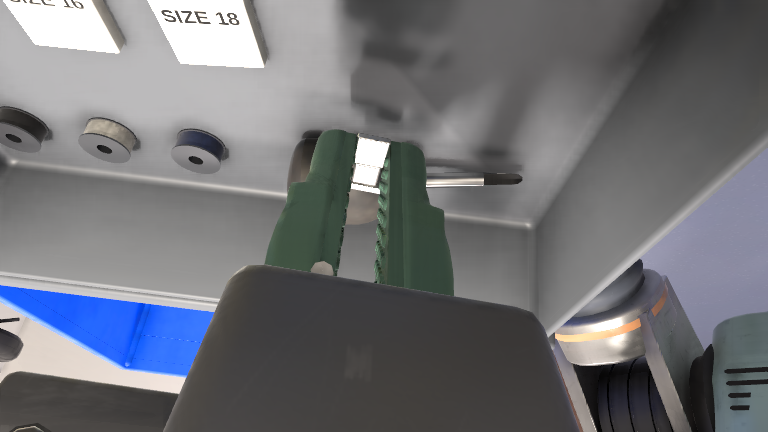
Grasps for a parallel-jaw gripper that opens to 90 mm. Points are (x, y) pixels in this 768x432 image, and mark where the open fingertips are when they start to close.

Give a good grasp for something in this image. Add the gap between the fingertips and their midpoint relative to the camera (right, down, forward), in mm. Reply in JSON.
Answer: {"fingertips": [[160, 145], [240, 149]], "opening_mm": 37, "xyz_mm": [-80, -30, 230]}

